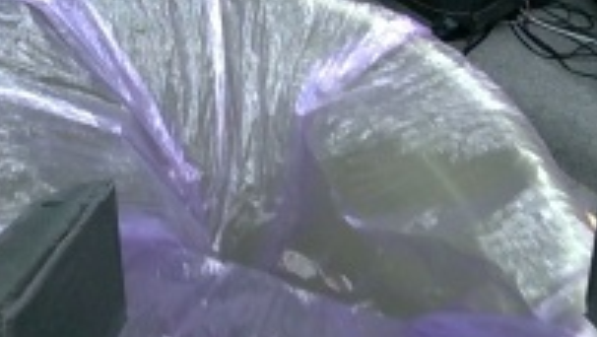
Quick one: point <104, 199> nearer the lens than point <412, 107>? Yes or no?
Yes
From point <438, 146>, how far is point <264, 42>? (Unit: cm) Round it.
6
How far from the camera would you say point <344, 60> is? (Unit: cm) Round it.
20
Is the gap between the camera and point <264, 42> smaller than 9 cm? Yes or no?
No
